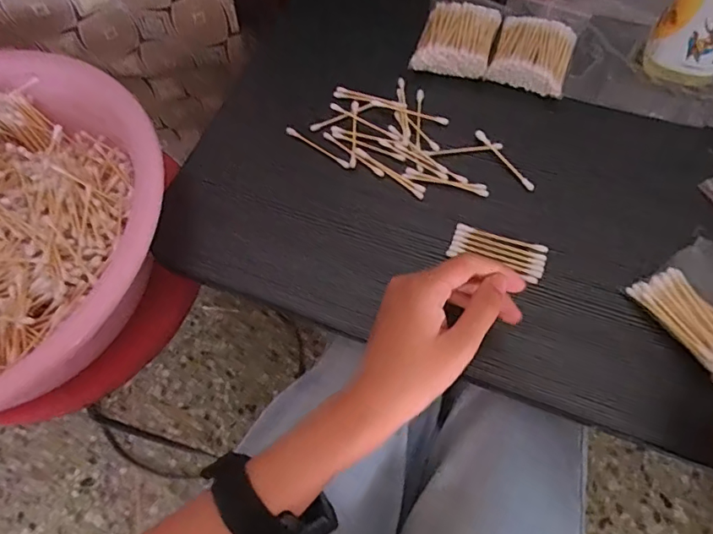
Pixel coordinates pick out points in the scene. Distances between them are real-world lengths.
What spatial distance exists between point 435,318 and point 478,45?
0.29m

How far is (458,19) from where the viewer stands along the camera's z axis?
46.0 cm

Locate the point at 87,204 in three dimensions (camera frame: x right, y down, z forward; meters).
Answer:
(-0.219, -0.051, 0.407)

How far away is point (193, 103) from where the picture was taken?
74.0 centimetres

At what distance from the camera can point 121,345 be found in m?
0.44

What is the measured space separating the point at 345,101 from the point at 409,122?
63 millimetres

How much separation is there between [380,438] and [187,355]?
698 millimetres

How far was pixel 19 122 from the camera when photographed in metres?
0.45

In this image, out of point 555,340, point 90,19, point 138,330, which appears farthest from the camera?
point 90,19

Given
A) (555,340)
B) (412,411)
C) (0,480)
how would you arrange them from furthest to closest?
1. (0,480)
2. (555,340)
3. (412,411)

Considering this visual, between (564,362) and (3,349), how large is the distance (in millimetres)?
411

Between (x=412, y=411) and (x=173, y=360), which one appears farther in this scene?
(x=173, y=360)

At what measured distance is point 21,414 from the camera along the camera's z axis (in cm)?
40.9

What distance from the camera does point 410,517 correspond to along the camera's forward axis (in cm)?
38.8

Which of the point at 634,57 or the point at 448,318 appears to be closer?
the point at 448,318

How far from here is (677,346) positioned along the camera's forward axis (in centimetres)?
33.9

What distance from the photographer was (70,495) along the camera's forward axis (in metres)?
0.80

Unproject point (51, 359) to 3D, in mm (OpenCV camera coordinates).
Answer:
(-197, 60, 323)

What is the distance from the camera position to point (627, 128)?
0.43m

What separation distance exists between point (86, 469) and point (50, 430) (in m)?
0.10

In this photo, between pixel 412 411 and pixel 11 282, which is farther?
pixel 11 282

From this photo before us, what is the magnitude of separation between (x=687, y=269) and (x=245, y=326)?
71.8cm

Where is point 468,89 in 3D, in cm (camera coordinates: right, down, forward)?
(10.2, -16.2, 45.5)
